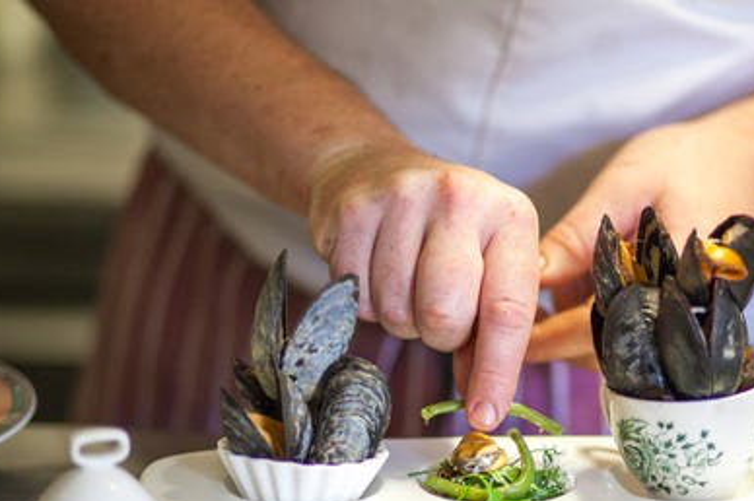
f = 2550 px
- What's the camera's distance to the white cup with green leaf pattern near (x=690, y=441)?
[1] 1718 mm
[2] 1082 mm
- 2
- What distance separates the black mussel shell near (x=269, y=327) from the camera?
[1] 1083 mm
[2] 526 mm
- 1
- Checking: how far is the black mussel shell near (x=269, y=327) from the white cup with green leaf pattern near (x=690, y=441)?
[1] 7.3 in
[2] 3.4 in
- 1
